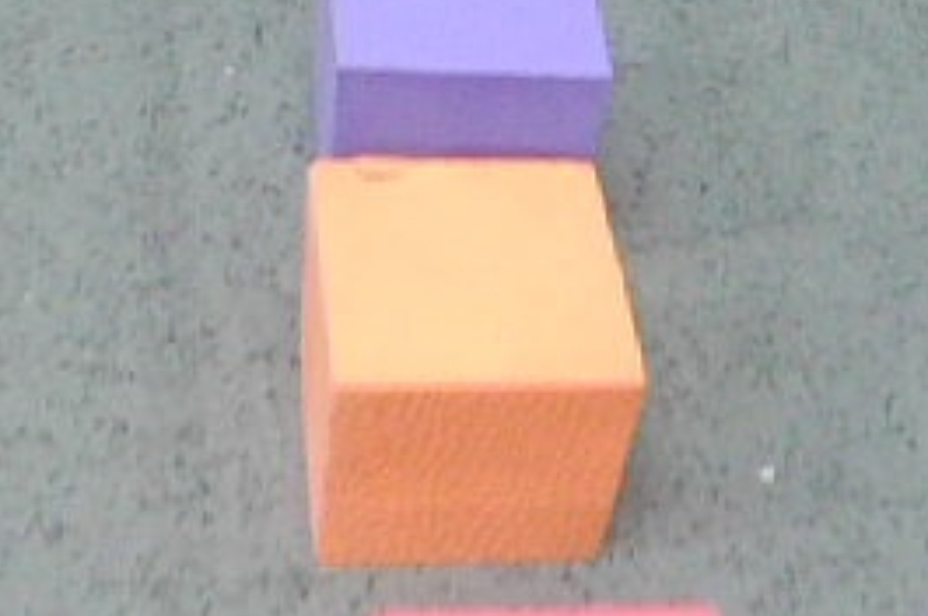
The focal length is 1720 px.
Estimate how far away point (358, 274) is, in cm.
32.4
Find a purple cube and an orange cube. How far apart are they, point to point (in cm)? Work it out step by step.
Purple cube: pixel (456, 47), depth ≈ 36.7 cm
Orange cube: pixel (474, 372), depth ≈ 31.3 cm
Offset across the image ≈ 7.1 cm
Depth offset = 36.7 - 31.3 = 5.4 cm
Straight-line distance = √(offset across the image² + depth offset²) = √(7.1² + 5.4²) = 8.9 cm
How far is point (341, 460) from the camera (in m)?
0.32
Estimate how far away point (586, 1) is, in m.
0.38
